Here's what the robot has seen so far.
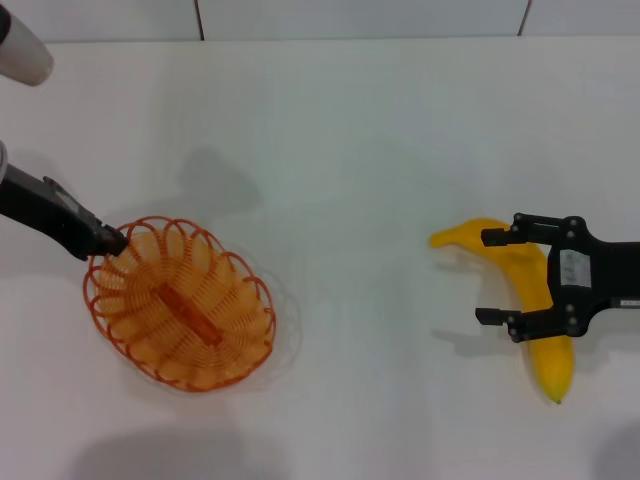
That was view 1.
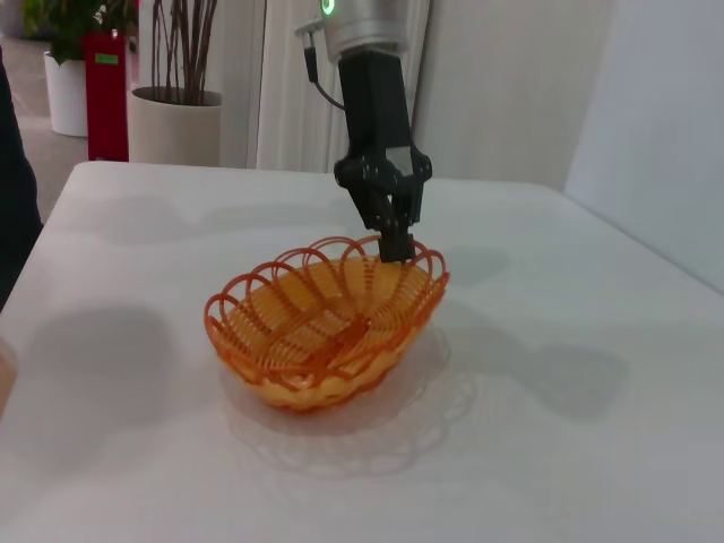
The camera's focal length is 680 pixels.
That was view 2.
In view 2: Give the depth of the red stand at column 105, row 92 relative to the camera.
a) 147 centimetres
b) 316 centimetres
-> b) 316 centimetres
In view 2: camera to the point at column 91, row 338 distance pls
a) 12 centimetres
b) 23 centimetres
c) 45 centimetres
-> c) 45 centimetres
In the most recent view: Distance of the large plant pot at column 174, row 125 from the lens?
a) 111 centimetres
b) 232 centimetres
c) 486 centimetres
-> b) 232 centimetres
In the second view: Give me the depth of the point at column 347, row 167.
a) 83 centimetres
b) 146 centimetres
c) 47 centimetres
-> c) 47 centimetres
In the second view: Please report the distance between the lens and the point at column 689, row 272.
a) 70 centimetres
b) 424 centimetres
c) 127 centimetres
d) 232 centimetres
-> a) 70 centimetres
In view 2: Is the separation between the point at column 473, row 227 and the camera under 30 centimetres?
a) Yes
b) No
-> b) No
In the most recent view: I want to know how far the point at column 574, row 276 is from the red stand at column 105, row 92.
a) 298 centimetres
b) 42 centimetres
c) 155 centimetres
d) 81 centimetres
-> a) 298 centimetres
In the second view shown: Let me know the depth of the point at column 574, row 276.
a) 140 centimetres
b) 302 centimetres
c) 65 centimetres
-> c) 65 centimetres
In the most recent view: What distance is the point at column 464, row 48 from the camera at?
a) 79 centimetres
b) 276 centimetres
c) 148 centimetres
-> c) 148 centimetres
